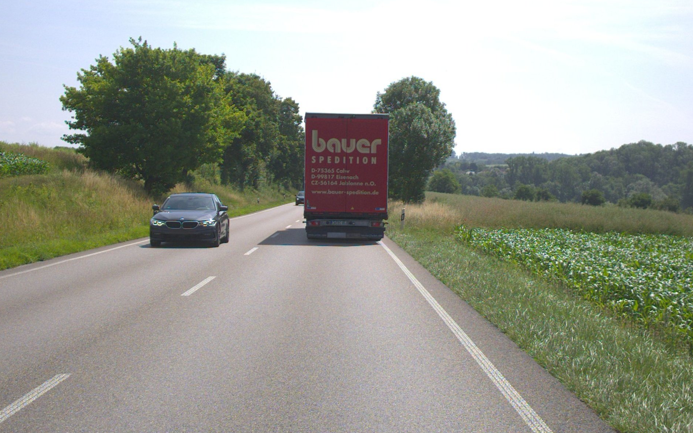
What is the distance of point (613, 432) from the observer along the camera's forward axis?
8.06 m

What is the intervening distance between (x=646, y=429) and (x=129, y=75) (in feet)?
193

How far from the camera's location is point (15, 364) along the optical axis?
1096 cm

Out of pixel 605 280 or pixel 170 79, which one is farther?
pixel 170 79

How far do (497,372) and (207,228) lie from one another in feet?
80.0

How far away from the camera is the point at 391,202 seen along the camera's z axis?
3749cm

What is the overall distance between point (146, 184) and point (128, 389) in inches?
2151

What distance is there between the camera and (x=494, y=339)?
43.2 feet

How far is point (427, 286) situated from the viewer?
20.5 meters

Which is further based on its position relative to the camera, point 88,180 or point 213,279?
point 88,180

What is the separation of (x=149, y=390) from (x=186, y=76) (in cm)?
5591

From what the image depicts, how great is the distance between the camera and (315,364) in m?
11.2

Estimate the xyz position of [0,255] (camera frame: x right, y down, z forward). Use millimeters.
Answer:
(-6794, 761, 24717)

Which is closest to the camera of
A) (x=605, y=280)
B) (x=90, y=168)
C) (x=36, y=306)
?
(x=36, y=306)

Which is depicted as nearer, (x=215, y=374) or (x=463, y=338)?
(x=215, y=374)

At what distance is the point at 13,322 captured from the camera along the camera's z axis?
14.3 meters

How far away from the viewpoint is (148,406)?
349 inches

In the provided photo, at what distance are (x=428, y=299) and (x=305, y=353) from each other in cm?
624

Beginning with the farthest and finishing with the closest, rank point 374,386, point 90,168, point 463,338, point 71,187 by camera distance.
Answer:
point 90,168
point 71,187
point 463,338
point 374,386

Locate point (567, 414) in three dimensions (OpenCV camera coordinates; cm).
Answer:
(153, 137, 875)

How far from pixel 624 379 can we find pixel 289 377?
2675 mm

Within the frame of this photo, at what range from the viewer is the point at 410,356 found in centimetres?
1189

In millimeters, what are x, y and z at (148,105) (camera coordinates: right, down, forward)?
(-10313, -5780, 65697)
